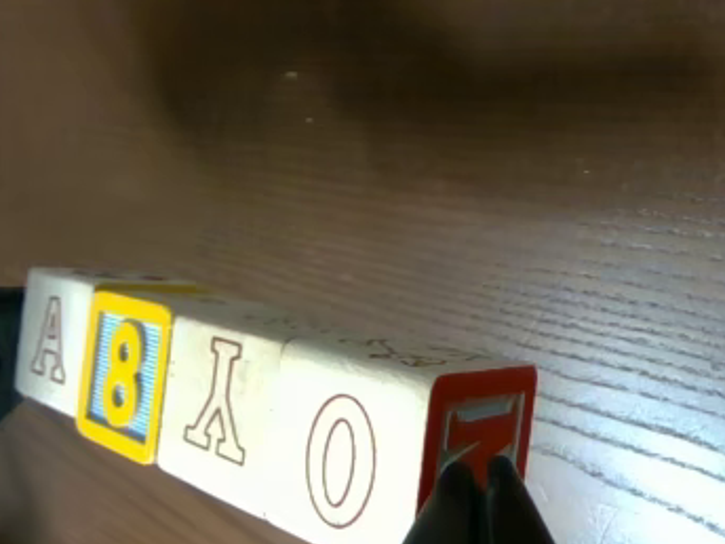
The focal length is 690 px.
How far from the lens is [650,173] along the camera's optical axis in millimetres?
177

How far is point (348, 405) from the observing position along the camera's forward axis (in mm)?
108

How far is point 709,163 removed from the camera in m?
0.167

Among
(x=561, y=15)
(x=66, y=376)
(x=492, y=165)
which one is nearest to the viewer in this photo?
(x=66, y=376)

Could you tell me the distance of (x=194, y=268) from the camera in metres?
0.306

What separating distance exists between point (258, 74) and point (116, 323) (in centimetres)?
14.1

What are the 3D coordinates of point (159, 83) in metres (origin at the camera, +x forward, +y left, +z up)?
(0.299, 0.083, 0.079)

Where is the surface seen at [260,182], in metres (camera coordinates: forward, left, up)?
(0.272, 0.038, 0.035)

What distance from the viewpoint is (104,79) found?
0.322 meters

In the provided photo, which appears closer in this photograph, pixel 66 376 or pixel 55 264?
pixel 66 376

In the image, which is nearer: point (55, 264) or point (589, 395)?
point (589, 395)

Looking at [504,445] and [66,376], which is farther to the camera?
[66,376]

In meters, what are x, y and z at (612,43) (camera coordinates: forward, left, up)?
(0.178, -0.068, 0.062)

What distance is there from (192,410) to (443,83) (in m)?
0.131

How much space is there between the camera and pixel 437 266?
0.745ft

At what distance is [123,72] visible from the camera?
31.3 cm

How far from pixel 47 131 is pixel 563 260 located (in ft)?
0.897

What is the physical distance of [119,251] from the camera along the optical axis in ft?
1.109

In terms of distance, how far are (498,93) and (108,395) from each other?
133 millimetres

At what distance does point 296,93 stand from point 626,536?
186mm

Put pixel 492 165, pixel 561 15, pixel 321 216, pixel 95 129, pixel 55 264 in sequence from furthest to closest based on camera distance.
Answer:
1. pixel 55 264
2. pixel 95 129
3. pixel 321 216
4. pixel 492 165
5. pixel 561 15

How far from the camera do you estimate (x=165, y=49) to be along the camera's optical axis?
0.292 m

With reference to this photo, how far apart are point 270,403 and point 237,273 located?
0.574 feet
